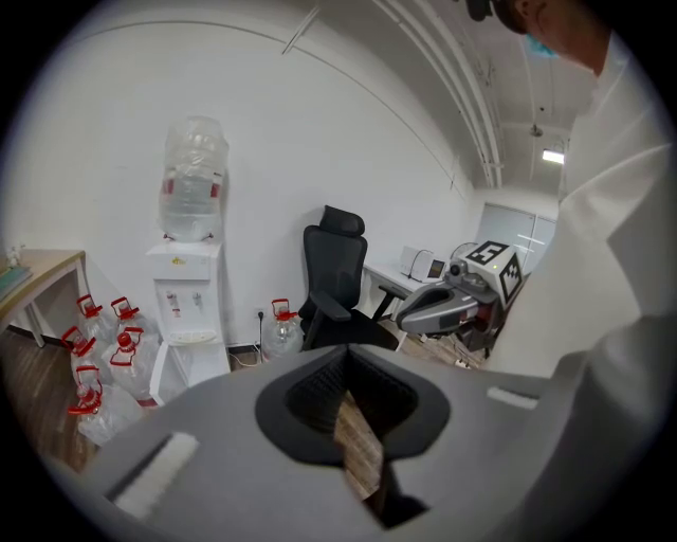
depth of the spot at 232,238:
79.0 cm
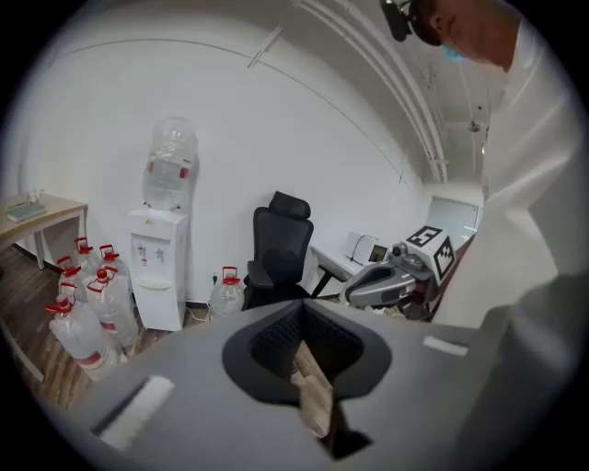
depth of the spot at 423,195:
271.0 cm
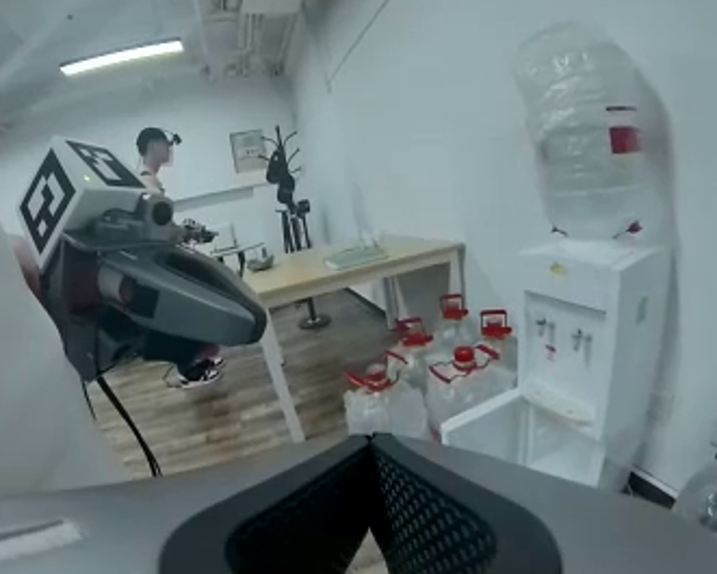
depth of the spot at 319,5:
252.3 cm
